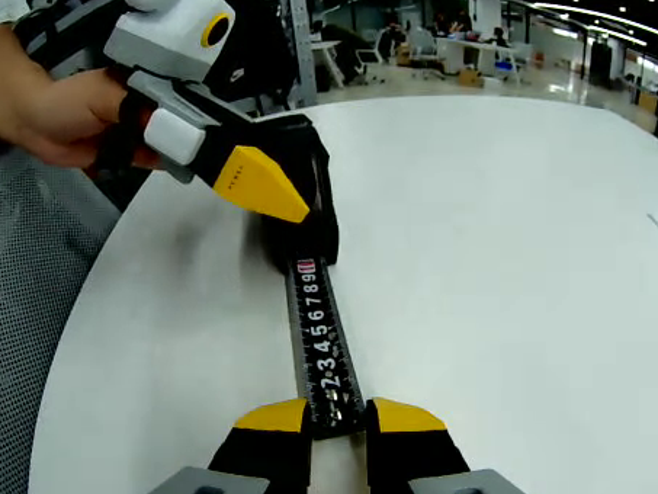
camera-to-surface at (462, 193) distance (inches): 10
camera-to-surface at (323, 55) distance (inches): 140
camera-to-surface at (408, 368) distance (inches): 5
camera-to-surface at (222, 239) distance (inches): 10
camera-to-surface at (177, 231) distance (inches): 11
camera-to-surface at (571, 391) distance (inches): 4
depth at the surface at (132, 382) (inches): 6
